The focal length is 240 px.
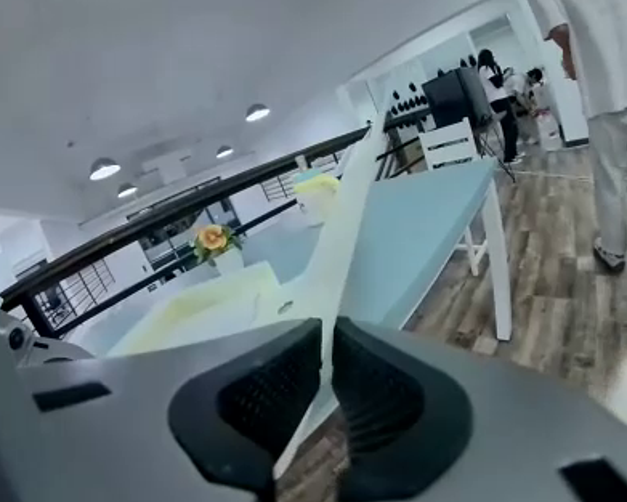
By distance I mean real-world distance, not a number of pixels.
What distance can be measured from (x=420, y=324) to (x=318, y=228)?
86.8 cm

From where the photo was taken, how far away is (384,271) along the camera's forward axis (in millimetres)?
366

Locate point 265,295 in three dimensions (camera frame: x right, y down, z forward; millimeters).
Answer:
(-86, 82, 442)

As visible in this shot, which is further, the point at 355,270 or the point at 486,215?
the point at 486,215

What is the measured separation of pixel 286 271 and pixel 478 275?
1.29 m

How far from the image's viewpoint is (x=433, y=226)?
16.46 inches

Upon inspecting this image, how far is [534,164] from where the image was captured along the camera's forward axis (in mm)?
2061

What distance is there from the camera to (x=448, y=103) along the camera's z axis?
1.54 meters

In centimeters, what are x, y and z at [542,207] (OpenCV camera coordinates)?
(179.4, -25.3, 141.8)

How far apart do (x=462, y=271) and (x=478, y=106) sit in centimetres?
133.9

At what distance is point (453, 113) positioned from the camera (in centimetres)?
155.1

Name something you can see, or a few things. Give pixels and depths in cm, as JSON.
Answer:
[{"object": "black railing", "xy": [138, 231], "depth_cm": 84.9}]

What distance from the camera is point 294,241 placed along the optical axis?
0.70 metres

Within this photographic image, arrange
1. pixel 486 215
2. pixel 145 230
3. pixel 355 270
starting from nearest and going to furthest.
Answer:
pixel 355 270
pixel 486 215
pixel 145 230

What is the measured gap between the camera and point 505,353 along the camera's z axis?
82.0cm

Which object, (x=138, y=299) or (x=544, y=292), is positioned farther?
(x=544, y=292)

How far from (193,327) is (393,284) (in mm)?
349

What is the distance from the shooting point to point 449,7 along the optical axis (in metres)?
1.85
